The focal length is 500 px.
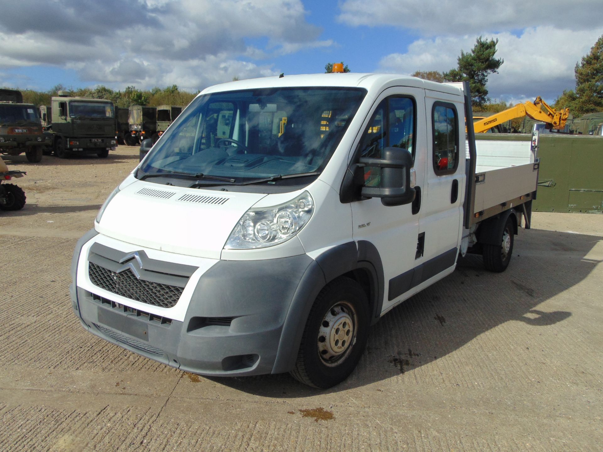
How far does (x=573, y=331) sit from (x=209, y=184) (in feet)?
11.9

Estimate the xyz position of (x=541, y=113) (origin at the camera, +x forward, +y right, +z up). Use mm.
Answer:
(13898, 6639, 3105)

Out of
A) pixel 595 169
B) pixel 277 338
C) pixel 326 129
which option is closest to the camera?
pixel 277 338

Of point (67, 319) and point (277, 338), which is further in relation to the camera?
point (67, 319)

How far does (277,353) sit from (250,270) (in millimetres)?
513

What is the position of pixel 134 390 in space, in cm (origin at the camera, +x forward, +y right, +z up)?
(337, -112, -110)

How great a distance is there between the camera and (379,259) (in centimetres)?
355

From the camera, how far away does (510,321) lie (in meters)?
4.85

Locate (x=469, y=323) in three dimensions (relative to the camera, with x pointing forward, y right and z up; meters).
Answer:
(4.77, 1.60, -0.93)

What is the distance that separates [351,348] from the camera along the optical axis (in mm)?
3508

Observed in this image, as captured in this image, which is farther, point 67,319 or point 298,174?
point 67,319

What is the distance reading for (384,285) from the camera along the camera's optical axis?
370 centimetres

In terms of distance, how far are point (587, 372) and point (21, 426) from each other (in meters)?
3.95

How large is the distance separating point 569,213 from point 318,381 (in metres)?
9.70

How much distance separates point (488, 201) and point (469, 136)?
914 mm

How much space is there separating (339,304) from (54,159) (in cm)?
2198

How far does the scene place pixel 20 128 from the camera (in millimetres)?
18406

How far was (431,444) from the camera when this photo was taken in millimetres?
2881

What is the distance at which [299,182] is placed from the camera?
310 centimetres

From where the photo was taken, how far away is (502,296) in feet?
18.4

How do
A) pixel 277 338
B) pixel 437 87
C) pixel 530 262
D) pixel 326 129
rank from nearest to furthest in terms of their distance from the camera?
1. pixel 277 338
2. pixel 326 129
3. pixel 437 87
4. pixel 530 262

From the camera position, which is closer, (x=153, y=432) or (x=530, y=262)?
(x=153, y=432)

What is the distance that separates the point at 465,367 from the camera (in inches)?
152
